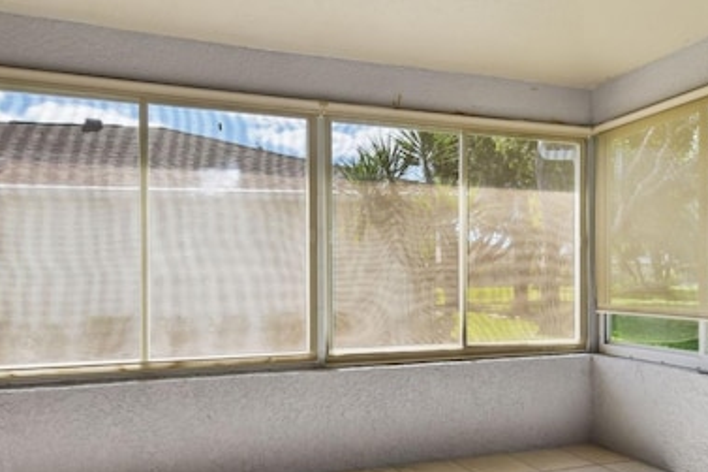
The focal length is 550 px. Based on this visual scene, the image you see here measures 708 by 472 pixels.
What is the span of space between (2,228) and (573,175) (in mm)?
3880

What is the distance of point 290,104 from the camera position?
3572 millimetres

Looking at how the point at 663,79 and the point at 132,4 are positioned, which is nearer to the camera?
the point at 132,4

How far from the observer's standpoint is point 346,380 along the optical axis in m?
3.54

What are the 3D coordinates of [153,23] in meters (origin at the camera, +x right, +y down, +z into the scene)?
(-1.16, -1.21, 3.29)

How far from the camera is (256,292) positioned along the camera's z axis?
11.4ft

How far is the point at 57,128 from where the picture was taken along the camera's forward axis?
10.4ft

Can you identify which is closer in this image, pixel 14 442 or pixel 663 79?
pixel 14 442

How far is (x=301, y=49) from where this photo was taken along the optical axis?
3.66m

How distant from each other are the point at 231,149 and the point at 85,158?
0.83 metres

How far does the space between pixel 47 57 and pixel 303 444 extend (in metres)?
2.72

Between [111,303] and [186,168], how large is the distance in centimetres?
91

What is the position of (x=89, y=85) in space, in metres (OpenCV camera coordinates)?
(-1.50, -0.84, 3.21)

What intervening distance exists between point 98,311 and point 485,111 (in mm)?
2934

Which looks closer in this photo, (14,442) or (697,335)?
(14,442)

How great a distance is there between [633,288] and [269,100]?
282 centimetres

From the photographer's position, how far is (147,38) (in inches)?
134

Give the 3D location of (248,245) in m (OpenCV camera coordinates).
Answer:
(-0.66, 0.07, 3.46)

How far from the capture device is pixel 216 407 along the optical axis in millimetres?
3260

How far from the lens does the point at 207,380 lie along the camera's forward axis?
325 cm

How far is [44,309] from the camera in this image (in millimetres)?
3063
